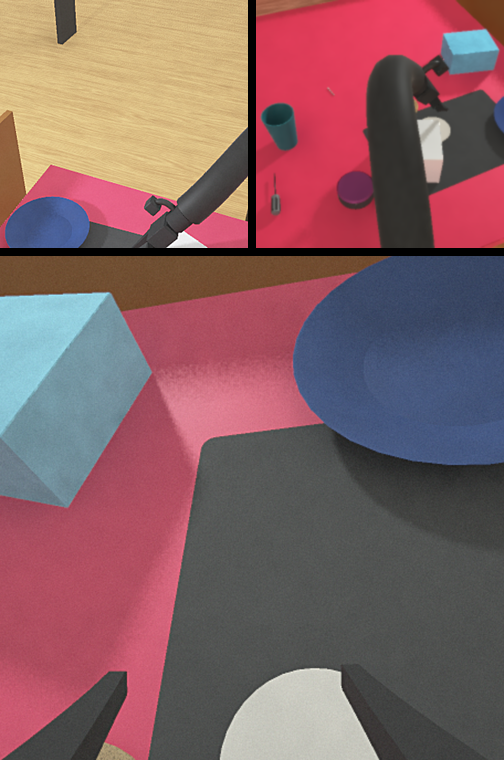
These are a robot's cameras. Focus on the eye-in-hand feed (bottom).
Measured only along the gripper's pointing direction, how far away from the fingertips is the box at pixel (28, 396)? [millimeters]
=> 173 mm.
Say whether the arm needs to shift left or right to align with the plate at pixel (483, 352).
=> Right.
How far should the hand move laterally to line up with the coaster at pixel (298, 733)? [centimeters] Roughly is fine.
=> Right 3 cm.
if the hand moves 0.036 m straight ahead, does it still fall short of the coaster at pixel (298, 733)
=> Yes.
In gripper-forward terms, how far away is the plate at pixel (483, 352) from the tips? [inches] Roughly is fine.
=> 7 in.
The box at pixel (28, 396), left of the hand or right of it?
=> Left.
